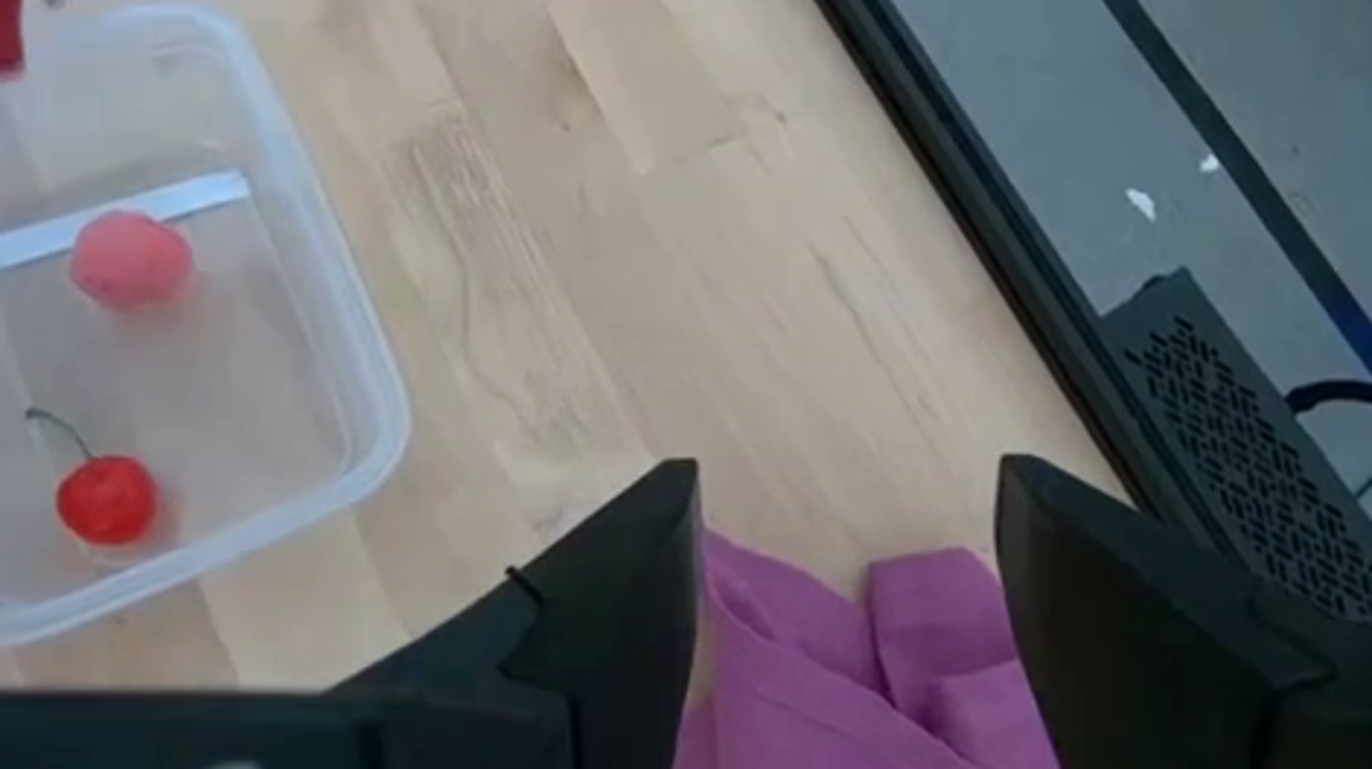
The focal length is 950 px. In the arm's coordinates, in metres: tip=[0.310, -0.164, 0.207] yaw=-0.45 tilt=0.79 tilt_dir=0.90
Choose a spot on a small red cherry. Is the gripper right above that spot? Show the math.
Small red cherry: pixel (106, 490)
Where the gripper would land: (647, 650)
Offset right in the image ≈ -0.158 m
Offset up in the image ≈ 0.037 m
Image right, in the arm's axes = (cos(yaw), sin(yaw)) = (cos(-0.45), sin(-0.45)) = (0.900, -0.435)
Image up, in the arm's axes = (-sin(yaw), cos(yaw)) = (0.435, 0.900)
Move = offset right · image right + offset up · image up = -0.158 · (0.900, -0.435) + 0.037 · (0.435, 0.900) = (-0.126, 0.102) m
Target = tip + move = (0.310, -0.164) + (-0.126, 0.102) = (0.184, -0.062) m
Length of the move = √((-0.126)² + 0.102²) = 0.162 m
Lined up (within 0.02 m)? 0.162 ≥ 0.02, so no
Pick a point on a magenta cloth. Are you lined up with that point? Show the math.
Magenta cloth: pixel (863, 741)
Where the gripper would land: (647, 650)
Offset right in the image ≈ 0.060 m
Offset up in the image ≈ -0.026 m
Image right, in the arm's axes = (cos(yaw), sin(yaw)) = (cos(-0.45), sin(-0.45)) = (0.900, -0.435)
Image up, in the arm's axes = (-sin(yaw), cos(yaw)) = (0.435, 0.900)
Move = offset right · image right + offset up · image up = 0.060 · (0.900, -0.435) + (-0.026) · (0.435, 0.900) = (0.043, -0.050) m
Target = tip + move = (0.310, -0.164) + (0.043, -0.050) = (0.353, -0.214) m
Length of the move = √(0.043² + (-0.050)²) = 0.066 m
Lined up (within 0.02 m)? 0.066 ≥ 0.02, so no
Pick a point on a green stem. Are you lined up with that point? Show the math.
Green stem: pixel (36, 415)
Where the gripper would land: (647, 650)
Offset right in the image ≈ -0.190 m
Offset up in the image ≈ 0.063 m
Image right, in the arm's axes = (cos(yaw), sin(yaw)) = (cos(-0.45), sin(-0.45)) = (0.900, -0.435)
Image up, in the arm's axes = (-sin(yaw), cos(yaw)) = (0.435, 0.900)
Move = offset right · image right + offset up · image up = -0.190 · (0.900, -0.435) + 0.063 · (0.435, 0.900) = (-0.144, 0.139) m
Target = tip + move = (0.310, -0.164) + (-0.144, 0.139) = (0.166, -0.025) m
Length of the move = √((-0.144)² + 0.139²) = 0.200 m
Lined up (within 0.02 m)? 0.200 ≥ 0.02, so no
